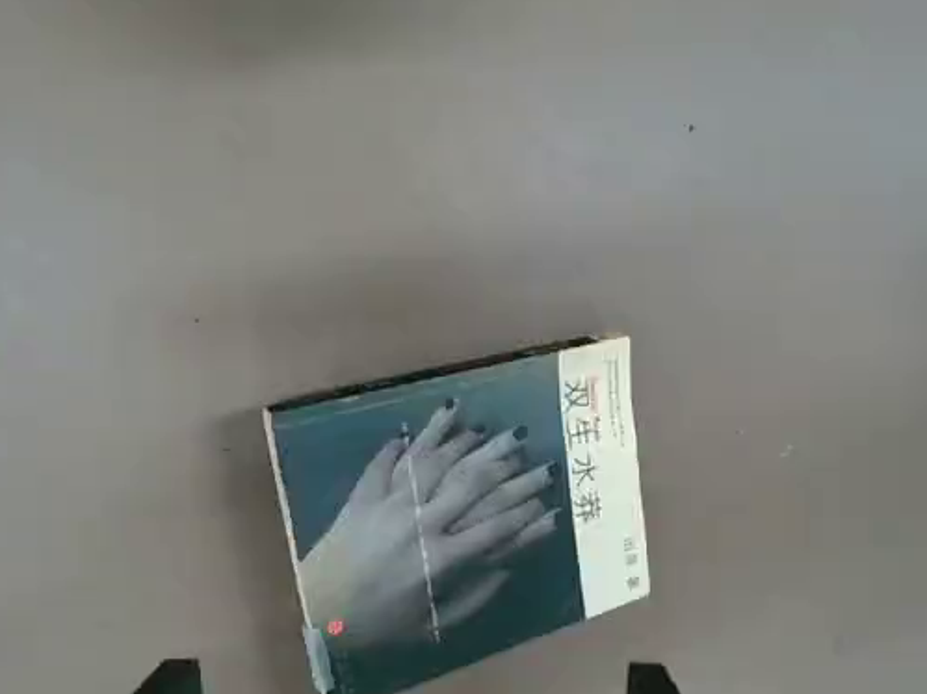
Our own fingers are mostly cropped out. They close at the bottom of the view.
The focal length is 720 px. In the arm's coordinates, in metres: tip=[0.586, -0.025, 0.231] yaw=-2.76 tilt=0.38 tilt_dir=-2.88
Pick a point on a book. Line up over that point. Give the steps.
Book: at (463, 503)
Going straight down, the gripper lands at: (292, 481)
Offset right in the picture ≈ 0.091 m
Offset up in the picture ≈ -0.023 m
Picture right, in the arm's axes = (cos(yaw), sin(yaw)) = (cos(-2.76), sin(-2.76)) = (-0.928, -0.372)
Picture up, in the arm's axes = (-sin(yaw), cos(yaw)) = (0.372, -0.928)
Move = offset right · picture right + offset up · picture up = 0.091 · (-0.928, -0.372) + (-0.023) · (0.372, -0.928) = (-0.093, -0.013) m
New position = tip + move = (0.586, -0.025) + (-0.093, -0.013) = (0.493, -0.038) m
Length of the move = √((-0.093)² + (-0.013)²) = 0.094 m
Lined up before moving (within 0.02 m)? 0.094 ≥ 0.02, so no
